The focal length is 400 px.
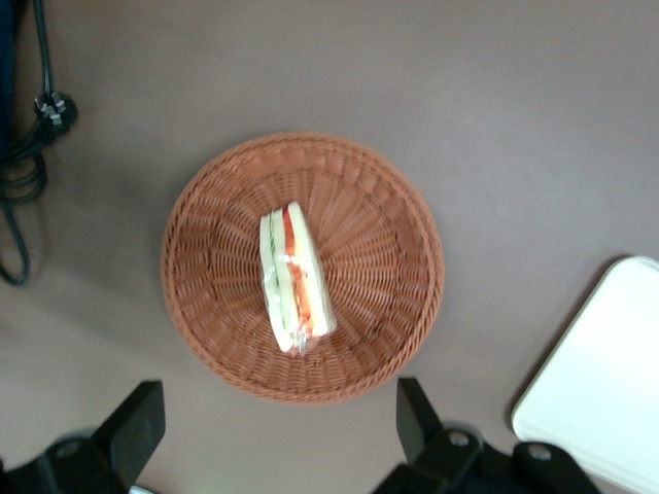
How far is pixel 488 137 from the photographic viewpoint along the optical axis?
434 mm

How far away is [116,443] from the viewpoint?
11.1 centimetres

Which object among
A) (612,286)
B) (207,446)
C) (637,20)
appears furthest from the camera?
(207,446)

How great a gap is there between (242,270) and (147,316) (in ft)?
0.448

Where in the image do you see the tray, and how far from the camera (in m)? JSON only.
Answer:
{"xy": [608, 391], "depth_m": 0.495}

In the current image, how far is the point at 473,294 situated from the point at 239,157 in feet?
1.004

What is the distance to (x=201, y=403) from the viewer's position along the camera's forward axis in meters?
0.511

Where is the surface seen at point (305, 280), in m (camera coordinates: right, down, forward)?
(-0.026, 0.027, 0.379)

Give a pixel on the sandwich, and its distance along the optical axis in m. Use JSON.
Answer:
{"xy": [296, 276], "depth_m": 0.380}

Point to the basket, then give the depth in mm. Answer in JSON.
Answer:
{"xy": [206, 309], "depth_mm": 468}

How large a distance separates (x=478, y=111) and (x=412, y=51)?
0.094 meters

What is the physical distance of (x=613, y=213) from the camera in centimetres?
44.9

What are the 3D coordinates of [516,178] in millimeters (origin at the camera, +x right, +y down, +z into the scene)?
(204, -82, 443)

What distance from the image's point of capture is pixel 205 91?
0.429m

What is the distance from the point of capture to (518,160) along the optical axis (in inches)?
17.26

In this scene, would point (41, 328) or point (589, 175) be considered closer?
point (589, 175)

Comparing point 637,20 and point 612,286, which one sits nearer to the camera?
point 637,20

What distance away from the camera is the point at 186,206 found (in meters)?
0.407

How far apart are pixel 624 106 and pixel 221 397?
1.882 ft

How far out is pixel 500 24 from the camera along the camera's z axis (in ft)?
1.341
